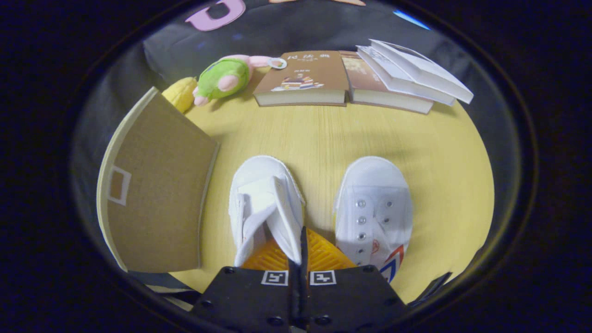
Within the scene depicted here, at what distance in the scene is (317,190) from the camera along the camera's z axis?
192 mm

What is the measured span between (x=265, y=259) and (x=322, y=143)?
0.180m

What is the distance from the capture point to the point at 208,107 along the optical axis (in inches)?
12.46

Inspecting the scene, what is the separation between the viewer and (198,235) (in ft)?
0.607

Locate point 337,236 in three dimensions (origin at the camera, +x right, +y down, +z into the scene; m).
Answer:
(0.036, 0.068, 0.126)

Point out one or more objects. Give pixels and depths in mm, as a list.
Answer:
- table (323,133): 217 mm

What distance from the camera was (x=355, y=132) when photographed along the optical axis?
0.683ft

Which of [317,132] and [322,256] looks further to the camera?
[317,132]

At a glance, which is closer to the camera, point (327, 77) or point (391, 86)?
point (391, 86)

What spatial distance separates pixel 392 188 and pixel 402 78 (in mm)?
210

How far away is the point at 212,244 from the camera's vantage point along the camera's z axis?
183mm

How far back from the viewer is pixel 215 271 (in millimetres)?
164

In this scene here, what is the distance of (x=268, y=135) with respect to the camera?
0.236 m

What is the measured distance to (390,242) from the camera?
11.0 cm

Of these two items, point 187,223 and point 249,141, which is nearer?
point 187,223

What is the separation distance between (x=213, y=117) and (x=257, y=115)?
129 millimetres

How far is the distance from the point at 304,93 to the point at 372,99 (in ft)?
0.388

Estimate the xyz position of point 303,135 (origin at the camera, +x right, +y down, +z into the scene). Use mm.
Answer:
(6, -63, 223)
